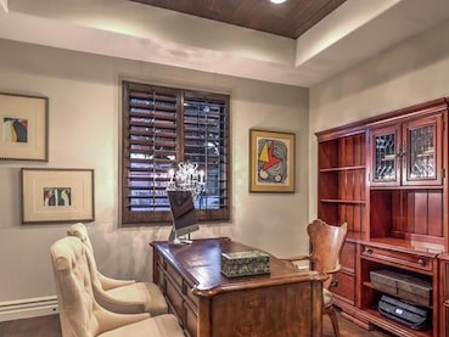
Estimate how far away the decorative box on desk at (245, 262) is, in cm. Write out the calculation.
Opposite edges: (220, 266), (270, 261)
Real size ≈ 27.6 cm
Size in pixels = √((270 − 220)² + (266 − 261)²) = 50 px
Focal length ≈ 340 px
Depth = focal length × real size / size in pixels = 340 × 27.6 / 50 = 187.7 cm
